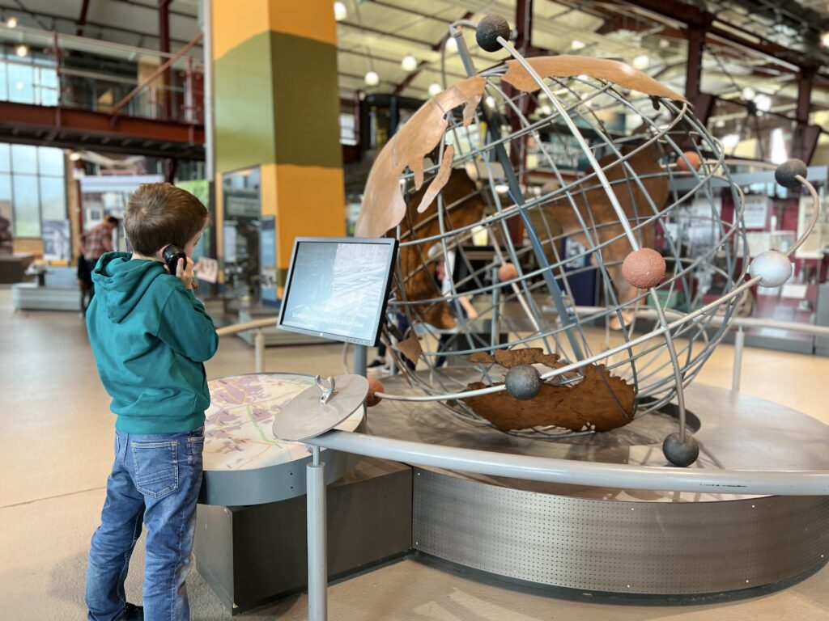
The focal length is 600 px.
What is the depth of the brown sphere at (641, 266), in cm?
141.9
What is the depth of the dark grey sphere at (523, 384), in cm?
142.7
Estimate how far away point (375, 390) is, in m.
2.10
